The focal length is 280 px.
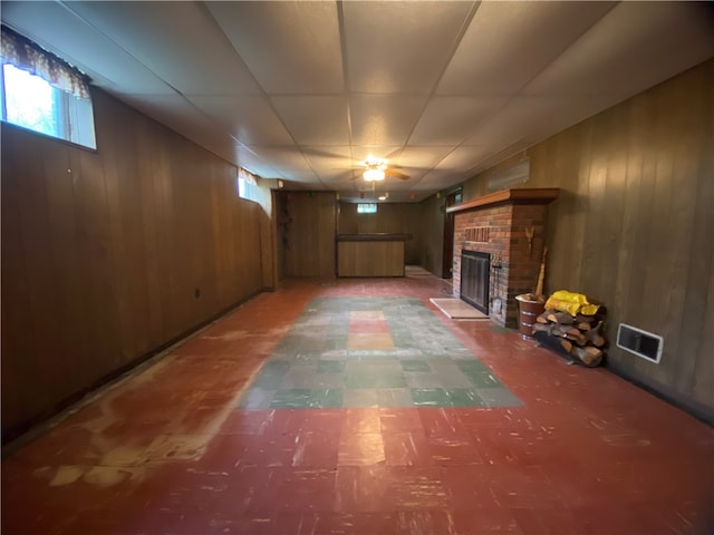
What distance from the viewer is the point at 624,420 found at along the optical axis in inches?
69.1

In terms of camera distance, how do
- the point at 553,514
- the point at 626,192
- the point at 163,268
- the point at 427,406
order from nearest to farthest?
1. the point at 553,514
2. the point at 427,406
3. the point at 626,192
4. the point at 163,268

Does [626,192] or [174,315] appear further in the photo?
[174,315]

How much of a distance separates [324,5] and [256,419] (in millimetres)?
2302

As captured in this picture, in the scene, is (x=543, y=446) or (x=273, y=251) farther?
(x=273, y=251)

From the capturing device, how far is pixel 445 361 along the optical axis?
8.38 feet

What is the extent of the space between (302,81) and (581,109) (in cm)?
239

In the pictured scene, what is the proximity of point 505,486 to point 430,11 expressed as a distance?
2297 millimetres

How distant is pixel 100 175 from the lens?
6.89 ft

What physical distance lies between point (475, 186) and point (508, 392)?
4.19 m

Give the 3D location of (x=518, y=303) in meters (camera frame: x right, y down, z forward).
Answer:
(1.95, 0.44, 3.39)

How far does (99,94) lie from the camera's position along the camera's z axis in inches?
81.7

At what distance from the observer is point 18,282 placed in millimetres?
1574

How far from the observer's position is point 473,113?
249 cm

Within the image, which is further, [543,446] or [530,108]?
[530,108]

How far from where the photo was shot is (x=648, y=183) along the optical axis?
83.3 inches

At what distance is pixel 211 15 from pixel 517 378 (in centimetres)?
306

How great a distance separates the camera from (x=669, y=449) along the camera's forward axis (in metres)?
1.52

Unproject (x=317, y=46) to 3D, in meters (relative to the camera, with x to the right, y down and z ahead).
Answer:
(-0.23, -1.27, 1.61)

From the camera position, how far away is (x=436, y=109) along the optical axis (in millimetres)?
2404

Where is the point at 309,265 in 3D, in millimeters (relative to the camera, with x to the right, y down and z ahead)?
(-1263, -45, 7477)

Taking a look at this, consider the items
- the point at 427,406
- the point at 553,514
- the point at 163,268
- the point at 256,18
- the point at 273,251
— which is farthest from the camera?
the point at 273,251

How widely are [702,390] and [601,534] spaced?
56.6 inches
